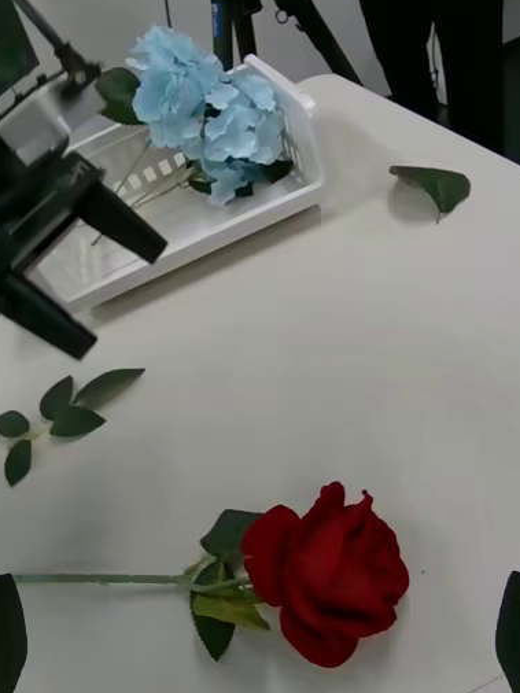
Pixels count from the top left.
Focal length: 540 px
Input: Depth reading at pixel (37, 107), in mm?
Output: roughly 251 millimetres
Input: Depth of pixel (162, 692) from the viewer, in mm?
Output: roughly 328 millimetres
Input: What depth would a depth sensor at the camera report for pixel (109, 446), in mm?
Output: roughly 480 millimetres
Input: I need the actual distance from pixel (72, 656) to pixel (162, 692), not the on-screen one. (Unit: mm)
Output: roughly 74 millimetres
Input: How much distance separates the camera from pixel (74, 261), in mm?
Output: roughly 694 millimetres
Input: Which of pixel (195, 417) and pixel (72, 656) is at the front, depth-wise?
Output: pixel (72, 656)
Input: Pixel (229, 511) is how far from the camera, in mm?
Output: roughly 383 millimetres
Input: If I drew a straight line from pixel (195, 417) to pixel (109, 446), how long would it be, in mm?
Output: roughly 83 millimetres
